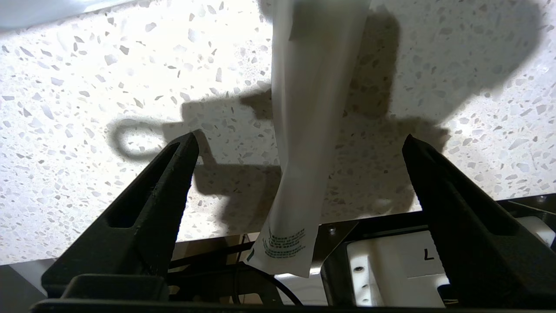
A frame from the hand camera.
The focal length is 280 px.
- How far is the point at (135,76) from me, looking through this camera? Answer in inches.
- Close to 4.7 in.
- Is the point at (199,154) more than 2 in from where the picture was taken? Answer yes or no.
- yes
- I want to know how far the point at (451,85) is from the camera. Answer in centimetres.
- Depth: 11.7 cm.
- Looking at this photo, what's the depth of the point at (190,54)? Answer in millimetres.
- I'd estimate 115 mm.
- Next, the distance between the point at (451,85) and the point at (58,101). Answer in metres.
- They're about 0.172 m apart.
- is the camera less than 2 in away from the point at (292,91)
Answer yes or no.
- no
